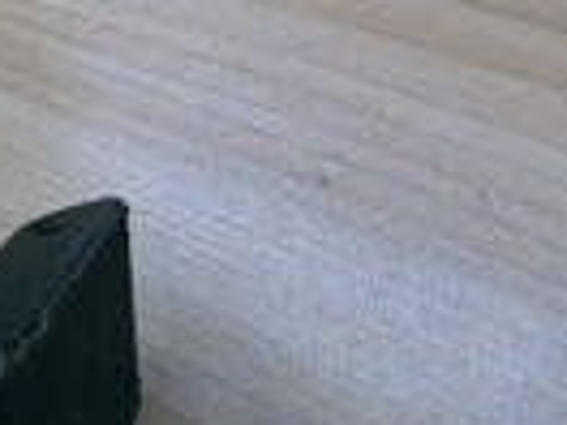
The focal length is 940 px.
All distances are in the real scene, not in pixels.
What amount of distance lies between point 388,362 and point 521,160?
0.033m

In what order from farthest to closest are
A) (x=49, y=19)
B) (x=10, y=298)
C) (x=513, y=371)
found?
(x=49, y=19), (x=513, y=371), (x=10, y=298)

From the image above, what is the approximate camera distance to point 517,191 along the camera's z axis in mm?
117

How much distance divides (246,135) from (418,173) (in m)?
0.023

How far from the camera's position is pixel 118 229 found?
90 millimetres

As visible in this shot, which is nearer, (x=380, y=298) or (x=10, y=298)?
(x=10, y=298)

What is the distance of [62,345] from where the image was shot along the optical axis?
2.95 inches

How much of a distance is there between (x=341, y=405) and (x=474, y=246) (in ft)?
0.085

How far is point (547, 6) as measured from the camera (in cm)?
13.3

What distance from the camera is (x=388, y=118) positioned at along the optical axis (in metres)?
0.124

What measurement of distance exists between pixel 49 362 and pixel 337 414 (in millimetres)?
41

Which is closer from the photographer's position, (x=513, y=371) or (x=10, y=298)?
(x=10, y=298)

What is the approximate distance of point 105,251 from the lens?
0.086m

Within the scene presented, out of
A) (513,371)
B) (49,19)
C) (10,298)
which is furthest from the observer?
(49,19)

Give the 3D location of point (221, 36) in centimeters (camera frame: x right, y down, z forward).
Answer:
(-0.8, -2.5, 13.2)

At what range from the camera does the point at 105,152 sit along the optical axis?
0.123 meters

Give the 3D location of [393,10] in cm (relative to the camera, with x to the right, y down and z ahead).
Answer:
(1.6, -2.9, 13.3)

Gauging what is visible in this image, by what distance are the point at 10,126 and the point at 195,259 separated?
33 millimetres

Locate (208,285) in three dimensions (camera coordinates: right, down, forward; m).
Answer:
(-0.009, 0.009, 0.113)

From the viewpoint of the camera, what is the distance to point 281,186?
0.119 m

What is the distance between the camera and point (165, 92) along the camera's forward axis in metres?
0.128
